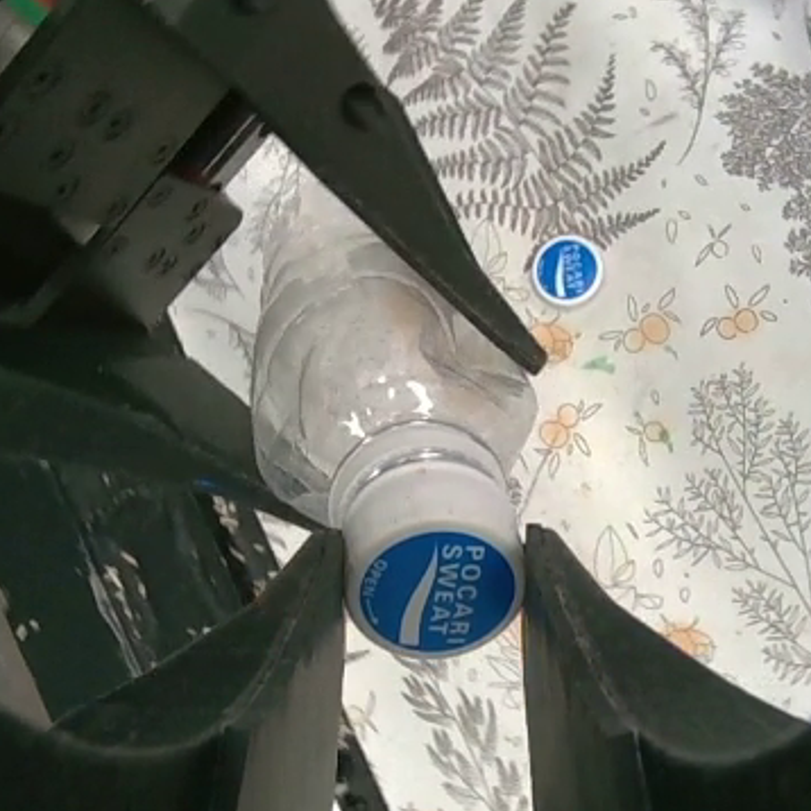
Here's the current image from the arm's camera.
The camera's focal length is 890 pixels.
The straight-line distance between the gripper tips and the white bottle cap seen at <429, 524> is 0.6 inches.
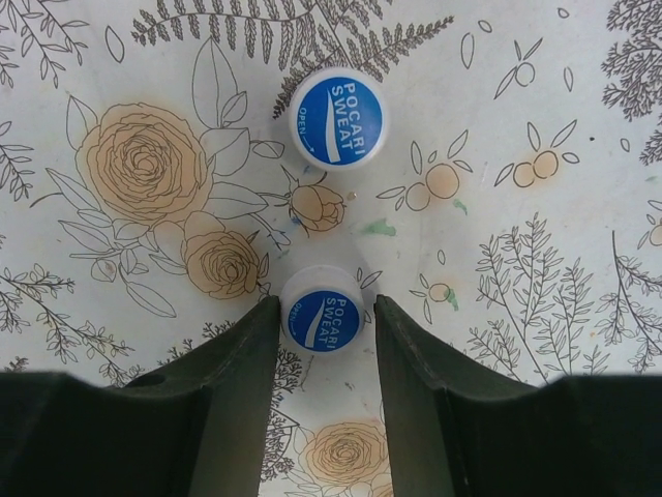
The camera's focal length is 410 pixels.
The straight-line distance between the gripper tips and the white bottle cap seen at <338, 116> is 2.6 inches.
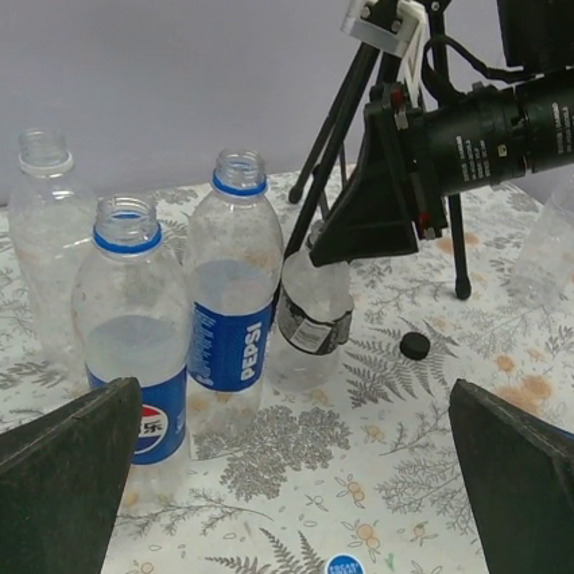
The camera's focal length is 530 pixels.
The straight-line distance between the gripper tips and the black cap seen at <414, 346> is 15.7 inches.
